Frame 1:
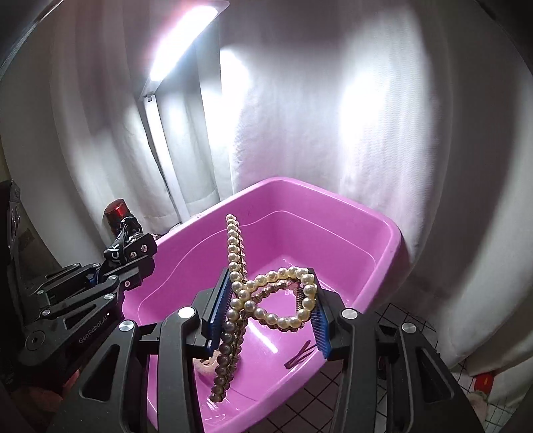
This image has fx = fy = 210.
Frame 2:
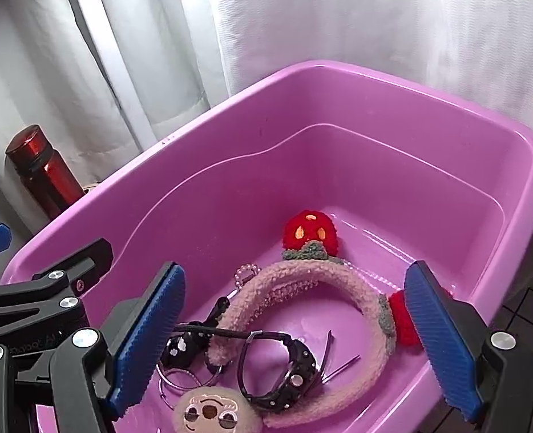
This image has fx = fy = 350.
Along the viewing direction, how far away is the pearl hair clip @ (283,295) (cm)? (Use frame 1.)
38.4 cm
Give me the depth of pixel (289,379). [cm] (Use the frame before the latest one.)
12.3 cm
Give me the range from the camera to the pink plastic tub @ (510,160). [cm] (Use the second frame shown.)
20.5 cm
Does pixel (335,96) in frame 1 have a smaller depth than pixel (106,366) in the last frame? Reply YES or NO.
NO
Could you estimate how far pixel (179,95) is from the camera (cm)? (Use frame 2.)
53.3 cm
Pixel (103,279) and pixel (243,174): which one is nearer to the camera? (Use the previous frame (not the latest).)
Pixel (103,279)
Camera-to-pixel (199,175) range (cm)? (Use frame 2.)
30.1 cm
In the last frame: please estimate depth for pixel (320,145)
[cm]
36.1 cm
